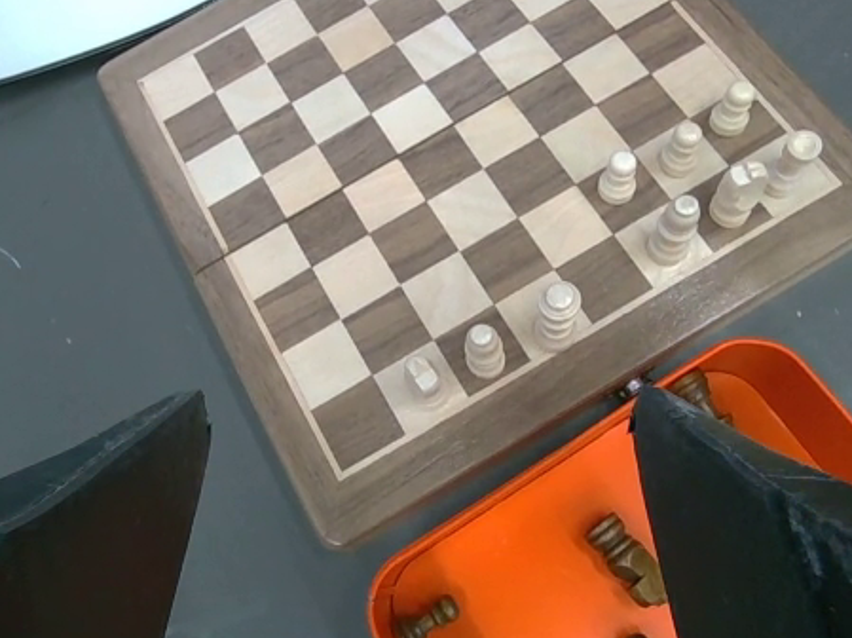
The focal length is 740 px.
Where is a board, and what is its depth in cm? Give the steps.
Pixel: (374, 137)
Edge pixels: (211, 314), (731, 9)
Size in the image = √((731 − 211)² + (314 − 9)²) = 603 px
Physical size ≈ 28.6 cm
Depth = focal length × physical size ÷ size in the image = 740 × 28.6 ÷ 603 = 35.1 cm
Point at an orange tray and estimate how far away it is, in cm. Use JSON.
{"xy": [543, 621], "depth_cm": 29.9}
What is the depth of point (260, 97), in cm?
37.7
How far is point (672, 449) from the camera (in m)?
0.125
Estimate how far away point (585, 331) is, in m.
0.314
